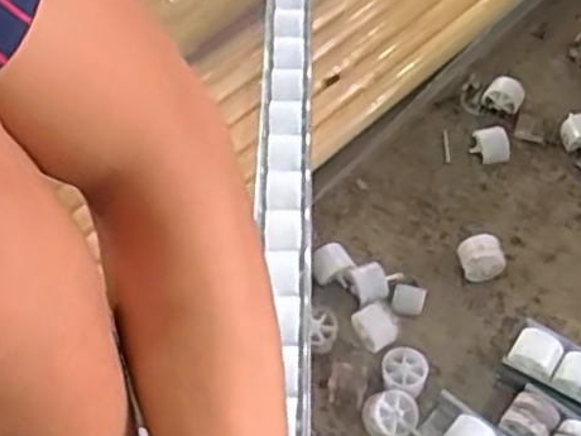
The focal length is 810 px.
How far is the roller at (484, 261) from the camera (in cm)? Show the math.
Endpoints: (457, 258), (506, 258)
True size ≈ 4.1 cm
Size in pixels = 506 - 457 = 49 px
Depth = focal length × true size / size in pixels = 810 × 4.1 / 49 = 67.8 cm
